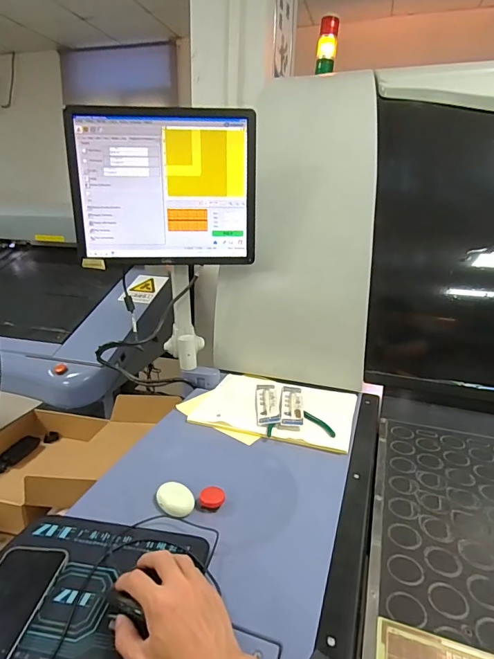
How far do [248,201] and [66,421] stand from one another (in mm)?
947

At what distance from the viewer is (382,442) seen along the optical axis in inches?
30.13

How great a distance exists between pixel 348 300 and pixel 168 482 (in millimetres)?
563

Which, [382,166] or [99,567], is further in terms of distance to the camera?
[382,166]

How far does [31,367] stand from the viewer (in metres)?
1.514

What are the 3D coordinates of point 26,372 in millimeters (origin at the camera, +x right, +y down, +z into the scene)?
(-821, 161, 1511)

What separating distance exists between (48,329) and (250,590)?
1.512 metres

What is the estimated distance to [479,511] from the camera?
59.5cm

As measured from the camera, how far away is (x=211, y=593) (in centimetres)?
40.4

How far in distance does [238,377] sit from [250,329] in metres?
0.127

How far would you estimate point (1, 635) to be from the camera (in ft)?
1.329

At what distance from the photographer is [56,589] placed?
17.72 inches

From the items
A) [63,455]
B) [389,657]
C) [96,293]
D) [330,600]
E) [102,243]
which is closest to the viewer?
[389,657]

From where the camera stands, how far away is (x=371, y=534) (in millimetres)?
548

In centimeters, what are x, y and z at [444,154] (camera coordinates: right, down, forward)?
(43.9, -39.0, 90.2)

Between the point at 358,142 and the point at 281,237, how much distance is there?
27.2 cm

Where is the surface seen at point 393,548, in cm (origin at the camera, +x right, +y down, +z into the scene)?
(18.9, 28.3, 52.4)

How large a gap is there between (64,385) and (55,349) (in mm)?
164

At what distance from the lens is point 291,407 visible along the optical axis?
0.839 metres

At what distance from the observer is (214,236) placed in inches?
34.92

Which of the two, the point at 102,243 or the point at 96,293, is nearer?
the point at 102,243

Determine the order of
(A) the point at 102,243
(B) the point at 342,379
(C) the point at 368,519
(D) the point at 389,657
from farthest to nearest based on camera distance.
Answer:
(B) the point at 342,379 → (A) the point at 102,243 → (C) the point at 368,519 → (D) the point at 389,657

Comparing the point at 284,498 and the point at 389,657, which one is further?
the point at 284,498
